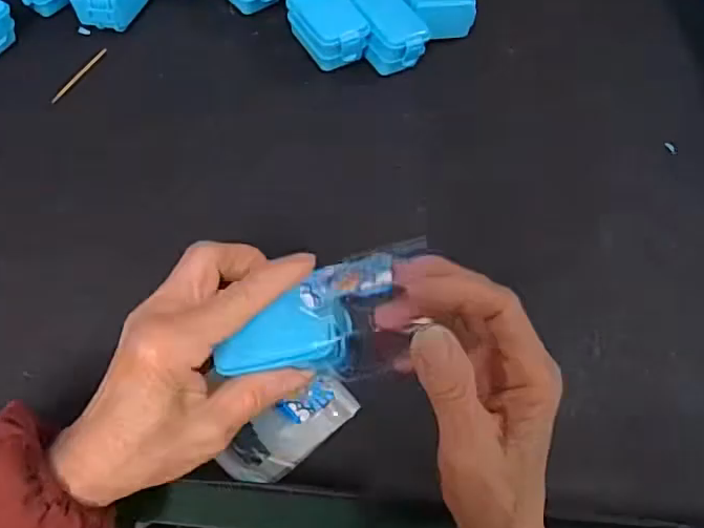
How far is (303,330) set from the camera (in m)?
0.28

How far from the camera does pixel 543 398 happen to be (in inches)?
10.24

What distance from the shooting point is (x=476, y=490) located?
249mm

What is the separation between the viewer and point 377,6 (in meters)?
0.47

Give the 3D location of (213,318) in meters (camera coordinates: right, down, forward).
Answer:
(-0.056, 0.022, 0.257)

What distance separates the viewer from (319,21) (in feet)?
1.47

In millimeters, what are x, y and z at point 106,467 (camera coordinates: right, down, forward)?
(-101, 84, 245)

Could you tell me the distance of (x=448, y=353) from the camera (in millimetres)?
251

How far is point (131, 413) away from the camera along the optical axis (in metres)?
0.24

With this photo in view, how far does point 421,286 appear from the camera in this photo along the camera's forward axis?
0.27 meters

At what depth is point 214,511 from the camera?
1.142 ft
